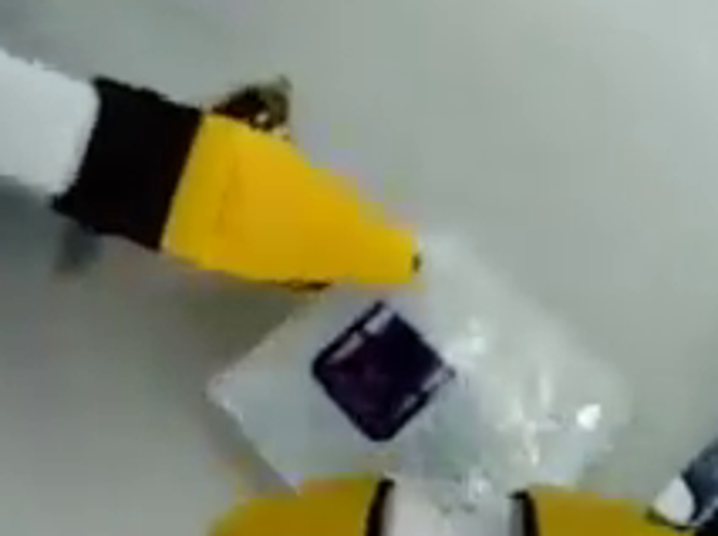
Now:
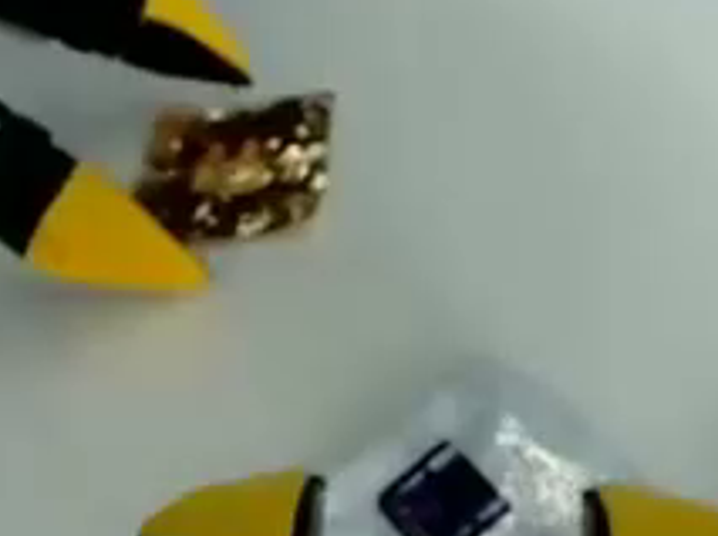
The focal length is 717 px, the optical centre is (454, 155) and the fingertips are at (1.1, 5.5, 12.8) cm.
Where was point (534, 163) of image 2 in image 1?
[494, 126]
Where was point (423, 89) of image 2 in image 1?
[382, 68]
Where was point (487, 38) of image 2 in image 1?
[443, 16]
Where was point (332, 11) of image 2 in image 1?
[290, 4]
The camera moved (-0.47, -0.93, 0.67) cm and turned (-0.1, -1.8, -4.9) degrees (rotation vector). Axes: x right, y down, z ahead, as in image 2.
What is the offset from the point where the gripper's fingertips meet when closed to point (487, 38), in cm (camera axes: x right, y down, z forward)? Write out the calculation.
Match in image 1: (443, 16)
Lens distortion: small
With the camera's turn undone = (443, 16) rotated by (0.1, 1.8, 4.9) degrees = (477, 15)
Parallax in y = 15 - 38 = -23 px
Pixels from centre = 15 - 155 = -140 px
Depth = (focal length · move down - pixels from centre · move ahead) / parallax = (717 · (-0.93) - (-140) · 0.67) / (-23) = (-666.81 - (-93.8)) / (-23) = -573.01 / (-23) = 24.9 cm
Right of the camera = (x - centre x) · depth / focal length = (487 - 454) · 24.9 / 717 = 1.1 cm
Down from the camera = (y - centre y) · depth / focal length = (38 - 155) · 24.9 / 717 = -4.1 cm
From the fingertips = (right, down, depth) - fingertips = (1.1, -4.1, 24.9) - (1.1, 5.5, 12.8) = (0.0, -9.6, 12.1) cm
Between the fingers? no
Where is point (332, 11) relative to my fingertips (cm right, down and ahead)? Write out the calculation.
Match in image 1: (290, 4)
Lens distortion: too large to triangulate
Depth by eye ≈ 28.0 cm
Right of the camera ≈ -4.9 cm
Down from the camera ≈ -5.8 cm
From the fingertips = (right, down, depth) - fingertips = (-4.9, -5.8, 28.0) - (1.1, 5.5, 12.8) = (-6.0, -11.3, 15.2) cm
Between the fingers? no
